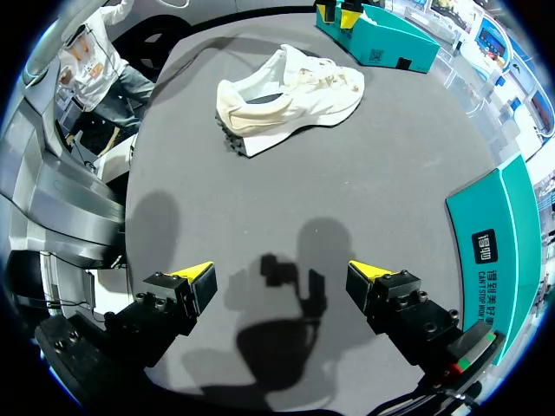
In this photo, of the shoe seen at (291, 94) and the surface at (180, 159), the one closer to the camera is the shoe seen at (291, 94).
The camera is separated from the surface at (338, 304) by 214 mm.
The surface at (201, 347) appears at a camera distance of 197 mm.
